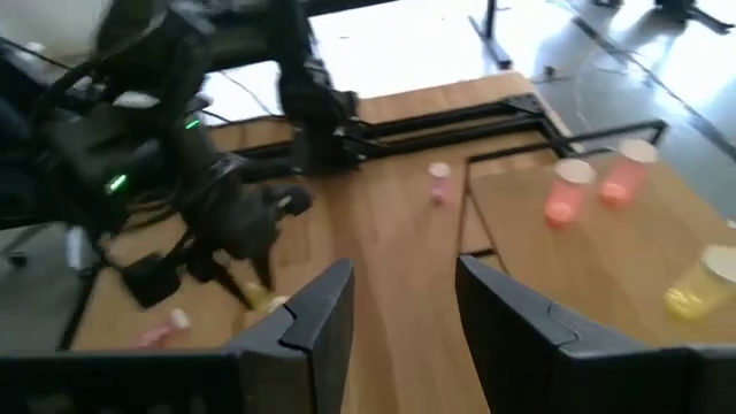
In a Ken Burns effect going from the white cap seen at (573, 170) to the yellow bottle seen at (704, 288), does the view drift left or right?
right
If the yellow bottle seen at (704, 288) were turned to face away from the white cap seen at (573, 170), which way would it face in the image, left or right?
right
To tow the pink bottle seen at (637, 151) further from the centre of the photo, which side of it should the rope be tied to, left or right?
right
